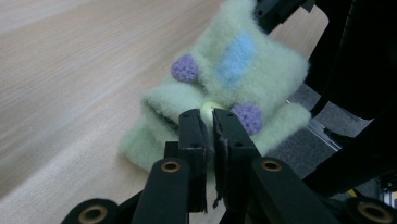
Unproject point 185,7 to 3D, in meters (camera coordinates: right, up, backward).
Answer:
(-0.014, 0.109, -0.247)

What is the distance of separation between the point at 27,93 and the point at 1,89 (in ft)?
0.04

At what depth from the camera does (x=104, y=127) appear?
0.15m

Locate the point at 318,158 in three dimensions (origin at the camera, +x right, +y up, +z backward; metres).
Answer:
(0.589, -0.228, -1.189)

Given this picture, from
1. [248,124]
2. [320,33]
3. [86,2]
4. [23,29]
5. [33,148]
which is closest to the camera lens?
[248,124]

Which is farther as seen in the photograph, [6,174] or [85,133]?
[85,133]

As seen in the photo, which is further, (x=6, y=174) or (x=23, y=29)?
(x=23, y=29)

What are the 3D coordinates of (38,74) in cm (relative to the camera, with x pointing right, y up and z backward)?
(-10.4, 2.4, -14.8)

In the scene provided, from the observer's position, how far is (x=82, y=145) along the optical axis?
0.448 feet

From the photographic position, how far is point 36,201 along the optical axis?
114mm

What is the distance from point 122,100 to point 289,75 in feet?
0.35

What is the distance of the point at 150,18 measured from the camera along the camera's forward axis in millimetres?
219

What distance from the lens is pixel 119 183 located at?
0.13m

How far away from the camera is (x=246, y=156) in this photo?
2.83 inches

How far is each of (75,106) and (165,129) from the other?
0.07 m

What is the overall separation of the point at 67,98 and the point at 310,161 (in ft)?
3.97

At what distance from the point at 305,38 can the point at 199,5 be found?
14.8 cm

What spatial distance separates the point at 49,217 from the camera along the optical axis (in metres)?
0.11

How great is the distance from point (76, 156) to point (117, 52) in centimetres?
8.9

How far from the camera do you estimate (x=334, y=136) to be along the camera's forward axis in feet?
4.27

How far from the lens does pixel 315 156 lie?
118.8 cm

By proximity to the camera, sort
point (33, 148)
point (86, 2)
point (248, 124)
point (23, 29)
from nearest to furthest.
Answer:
1. point (248, 124)
2. point (33, 148)
3. point (23, 29)
4. point (86, 2)

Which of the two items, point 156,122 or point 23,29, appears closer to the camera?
point 156,122
